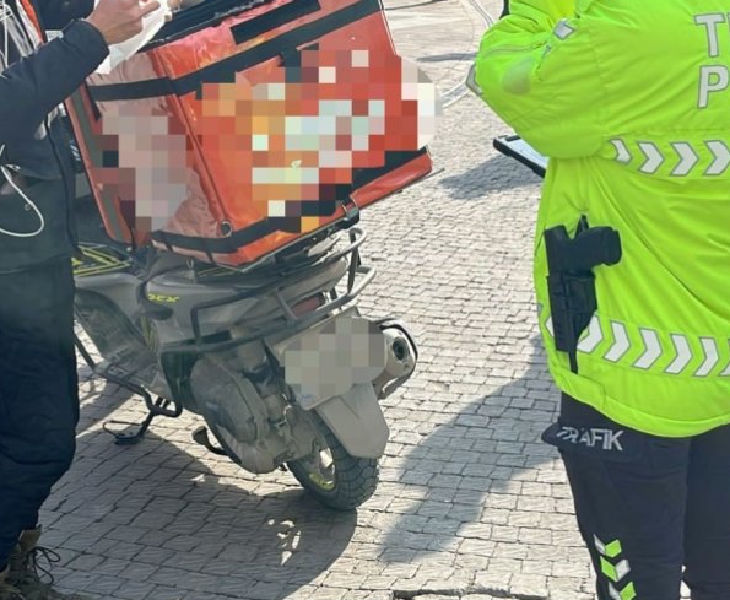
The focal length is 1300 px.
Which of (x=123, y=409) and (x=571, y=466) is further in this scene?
(x=123, y=409)

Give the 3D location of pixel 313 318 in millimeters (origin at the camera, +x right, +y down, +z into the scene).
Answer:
(-154, 55, 3906)

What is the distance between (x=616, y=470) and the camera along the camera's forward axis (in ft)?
8.40

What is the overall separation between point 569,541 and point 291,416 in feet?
3.09

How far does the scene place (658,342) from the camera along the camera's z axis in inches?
97.1

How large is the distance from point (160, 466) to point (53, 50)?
2071mm

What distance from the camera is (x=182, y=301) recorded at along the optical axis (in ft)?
12.9

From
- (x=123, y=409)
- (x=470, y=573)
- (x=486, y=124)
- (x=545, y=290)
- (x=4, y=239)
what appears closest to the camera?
(x=545, y=290)

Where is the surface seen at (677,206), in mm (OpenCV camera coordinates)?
(580, -173, 2407)

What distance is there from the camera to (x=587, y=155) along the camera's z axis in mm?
2429

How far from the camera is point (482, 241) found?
7.40m

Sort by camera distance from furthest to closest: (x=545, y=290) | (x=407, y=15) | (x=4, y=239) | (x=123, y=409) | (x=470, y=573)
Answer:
(x=407, y=15)
(x=123, y=409)
(x=470, y=573)
(x=4, y=239)
(x=545, y=290)

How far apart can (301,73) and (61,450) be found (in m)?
1.17

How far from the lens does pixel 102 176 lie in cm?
370

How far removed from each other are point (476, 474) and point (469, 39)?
12415 millimetres

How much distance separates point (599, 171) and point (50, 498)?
262cm

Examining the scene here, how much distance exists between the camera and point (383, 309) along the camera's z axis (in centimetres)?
624

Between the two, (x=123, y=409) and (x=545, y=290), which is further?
(x=123, y=409)

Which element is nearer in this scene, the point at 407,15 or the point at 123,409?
the point at 123,409

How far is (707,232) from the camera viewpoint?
2.42 m

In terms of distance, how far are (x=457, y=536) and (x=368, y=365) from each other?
24.3 inches

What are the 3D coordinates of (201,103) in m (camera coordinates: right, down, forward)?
(-0.42, -0.50, 3.33)

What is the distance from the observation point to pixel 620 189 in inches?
96.1
